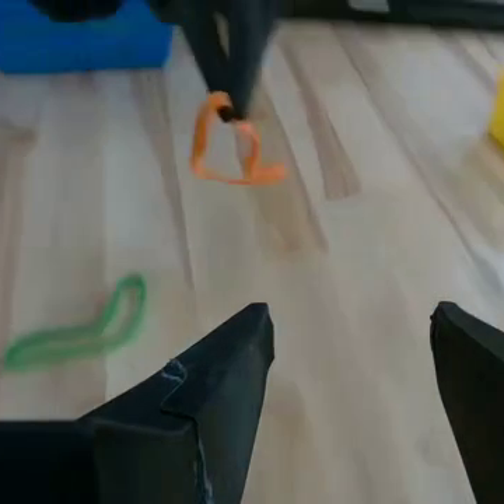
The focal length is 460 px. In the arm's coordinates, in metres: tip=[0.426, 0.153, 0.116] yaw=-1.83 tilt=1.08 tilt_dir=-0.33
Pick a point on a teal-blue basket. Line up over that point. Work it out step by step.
Teal-blue basket: pixel (32, 44)
Spot straight below the gripper: (300, 474)
Gap right in the image ~ -0.212 m
Gap up in the image ~ 0.275 m
Image right, in the arm's axes = (cos(yaw), sin(yaw)) = (cos(-1.83), sin(-1.83)) = (-0.256, -0.967)
Image up, in the arm's axes = (-sin(yaw), cos(yaw)) = (0.967, -0.256)
Move = gap right * image right + gap up * image up = -0.212 * (-0.256, -0.967) + 0.275 * (0.967, -0.256) = (0.320, 0.135) m
Target = tip + move = (0.426, 0.153) + (0.320, 0.135) = (0.746, 0.288) m
Length of the move = sqrt(0.320**2 + 0.135**2) = 0.347 m
Lined up already (within 0.02 m)? 0.347 >= 0.02, so no
